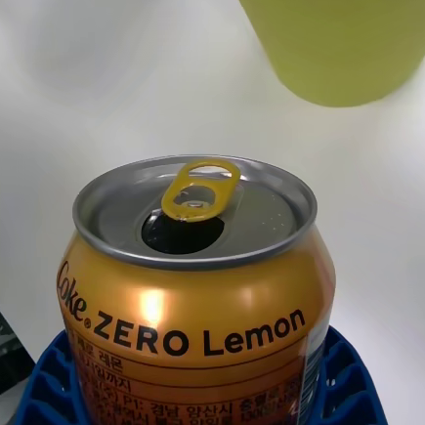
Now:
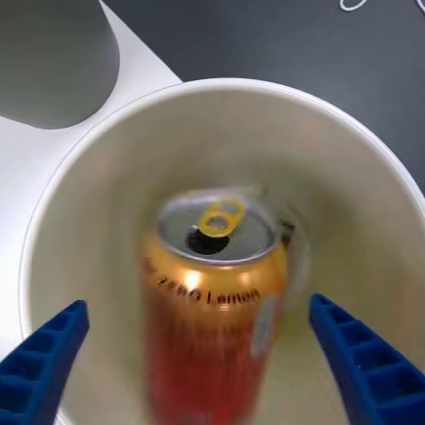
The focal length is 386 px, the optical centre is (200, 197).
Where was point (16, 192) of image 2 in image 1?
[129, 43]
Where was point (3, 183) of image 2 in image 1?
[117, 37]
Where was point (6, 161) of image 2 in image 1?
[119, 20]
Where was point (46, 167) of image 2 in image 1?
[154, 16]
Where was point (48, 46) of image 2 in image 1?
out of view
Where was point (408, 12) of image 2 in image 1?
out of view
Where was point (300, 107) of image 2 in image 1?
out of view
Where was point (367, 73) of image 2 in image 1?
out of view
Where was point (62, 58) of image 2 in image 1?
out of view
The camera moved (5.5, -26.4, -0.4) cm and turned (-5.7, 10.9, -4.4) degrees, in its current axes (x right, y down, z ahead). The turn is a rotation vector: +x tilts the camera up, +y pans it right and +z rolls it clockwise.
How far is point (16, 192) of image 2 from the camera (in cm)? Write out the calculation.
In image 1: (129, 43)
Lens distortion: small
Without the rotation = (129, 43) rotated by (5.7, -10.9, 4.4) degrees = (59, -22)
Shift in y = -22 - 192 = -214 px
Pixels from centre = -22 - 197 = -219 px
Depth = (focal length * move down - pixels from centre * move ahead) / shift = (386 * (-26.4) - (-219) * (-0.4)) / (-214) = (-10190.4 - 87.6) / (-214) = -10278 / (-214) = 48.0 cm
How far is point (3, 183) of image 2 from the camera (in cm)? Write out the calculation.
In image 1: (117, 37)
Lens distortion: small
Without the rotation = (117, 37) rotated by (5.7, -10.9, 4.4) degrees = (45, -32)
Shift in y = -32 - 183 = -215 px
Pixels from centre = -32 - 197 = -229 px
Depth = (focal length * move down - pixels from centre * move ahead) / shift = (386 * (-26.4) - (-229) * (-0.4)) / (-215) = (-10190.4 - 91.6) / (-215) = -10282 / (-215) = 47.8 cm
